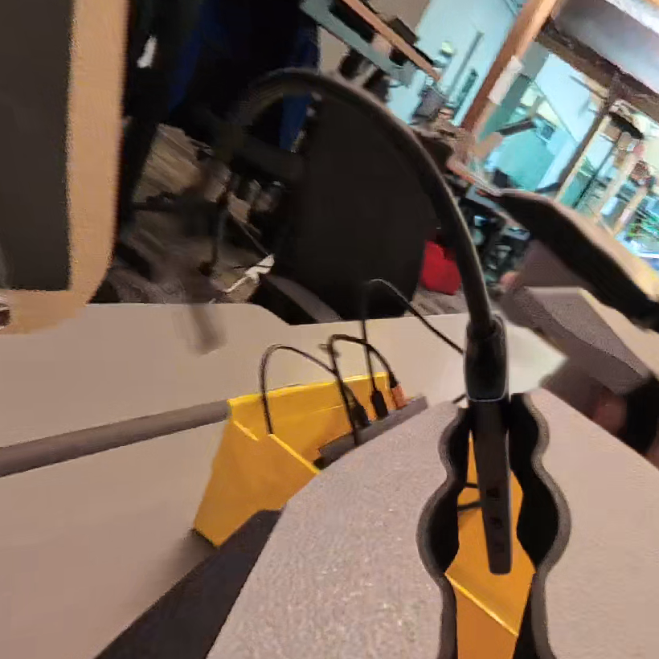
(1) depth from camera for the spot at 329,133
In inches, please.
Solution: It's about 58.1 in away.
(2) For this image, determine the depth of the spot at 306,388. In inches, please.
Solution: Depth: 19.5 in.
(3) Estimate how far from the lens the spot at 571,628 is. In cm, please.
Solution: Close to 6.7 cm.
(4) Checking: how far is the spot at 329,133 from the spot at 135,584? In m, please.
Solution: Around 1.211 m.
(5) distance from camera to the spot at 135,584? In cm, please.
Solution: Roughly 39.7 cm from the viewpoint.
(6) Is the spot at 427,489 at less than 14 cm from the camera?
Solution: yes
